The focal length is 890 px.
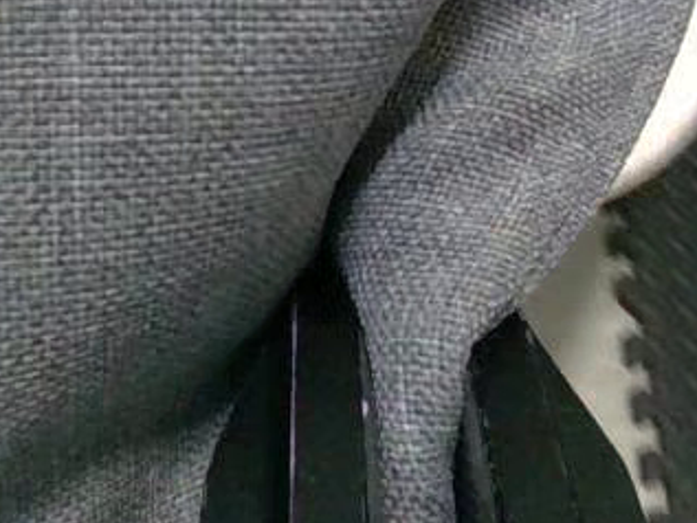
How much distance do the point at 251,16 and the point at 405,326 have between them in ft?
0.10

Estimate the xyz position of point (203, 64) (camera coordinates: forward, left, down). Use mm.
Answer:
(63, 10, -14)

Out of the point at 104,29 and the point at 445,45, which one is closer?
the point at 104,29

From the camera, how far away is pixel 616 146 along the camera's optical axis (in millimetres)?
96

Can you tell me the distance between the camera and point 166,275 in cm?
6.9

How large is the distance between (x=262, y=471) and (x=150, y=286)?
0.02 metres

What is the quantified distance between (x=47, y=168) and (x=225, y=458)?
0.03m

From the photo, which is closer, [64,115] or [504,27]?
[64,115]

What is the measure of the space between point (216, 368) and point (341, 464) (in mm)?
20

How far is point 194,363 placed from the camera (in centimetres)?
8.0

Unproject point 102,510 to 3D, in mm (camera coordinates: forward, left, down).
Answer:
(85, 23, 23)

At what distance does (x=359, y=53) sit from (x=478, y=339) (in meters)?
0.03

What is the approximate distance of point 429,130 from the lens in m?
0.09

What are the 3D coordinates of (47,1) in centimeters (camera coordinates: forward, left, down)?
(5.9, 2.1, -1.8)

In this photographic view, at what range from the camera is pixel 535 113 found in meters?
0.09

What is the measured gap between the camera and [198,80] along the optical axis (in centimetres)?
6.3

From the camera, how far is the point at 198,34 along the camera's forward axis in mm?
62

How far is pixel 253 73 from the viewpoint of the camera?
0.07 meters

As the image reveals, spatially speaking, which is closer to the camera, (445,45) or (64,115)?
(64,115)

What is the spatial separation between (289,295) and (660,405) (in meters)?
0.63

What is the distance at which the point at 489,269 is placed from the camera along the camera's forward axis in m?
0.08
